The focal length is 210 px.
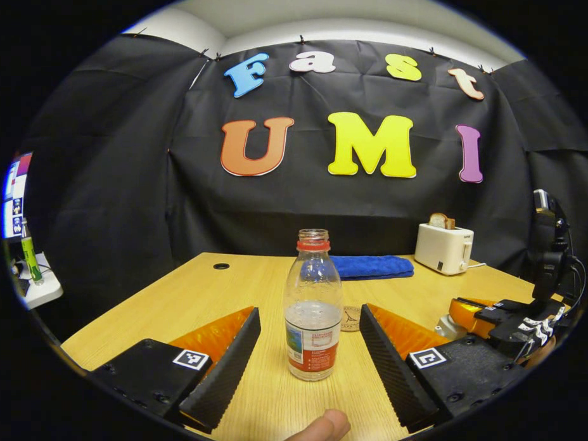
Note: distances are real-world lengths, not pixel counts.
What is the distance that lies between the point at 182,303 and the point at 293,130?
0.735 meters

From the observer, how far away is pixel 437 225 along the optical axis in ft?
1.897

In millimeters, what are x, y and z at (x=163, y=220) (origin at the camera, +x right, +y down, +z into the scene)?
(-532, -2, 693)

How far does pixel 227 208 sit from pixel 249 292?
0.409 meters

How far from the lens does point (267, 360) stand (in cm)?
22.4

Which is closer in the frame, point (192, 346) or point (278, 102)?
point (192, 346)

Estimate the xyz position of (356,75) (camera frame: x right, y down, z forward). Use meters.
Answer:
(0.258, -0.757, 0.653)

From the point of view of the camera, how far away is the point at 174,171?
0.726 m

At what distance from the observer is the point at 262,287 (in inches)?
18.75

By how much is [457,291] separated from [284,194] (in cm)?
66.8

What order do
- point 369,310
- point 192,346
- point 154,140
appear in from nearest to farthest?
point 192,346 < point 369,310 < point 154,140

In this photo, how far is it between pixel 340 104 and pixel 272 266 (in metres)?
0.753

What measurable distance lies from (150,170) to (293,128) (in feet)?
1.960

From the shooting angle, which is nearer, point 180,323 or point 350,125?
point 180,323

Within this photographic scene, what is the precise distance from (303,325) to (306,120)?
2.545 feet

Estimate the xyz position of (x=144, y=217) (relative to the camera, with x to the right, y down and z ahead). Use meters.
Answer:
(-0.571, -0.020, 0.609)

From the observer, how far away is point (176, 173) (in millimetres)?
731

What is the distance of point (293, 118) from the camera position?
70.9 centimetres

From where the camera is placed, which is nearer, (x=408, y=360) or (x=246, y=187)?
(x=408, y=360)

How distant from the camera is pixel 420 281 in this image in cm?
47.4

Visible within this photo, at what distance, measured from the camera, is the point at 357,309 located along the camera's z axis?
35.2 centimetres

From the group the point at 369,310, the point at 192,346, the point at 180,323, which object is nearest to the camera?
the point at 192,346

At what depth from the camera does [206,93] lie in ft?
2.379
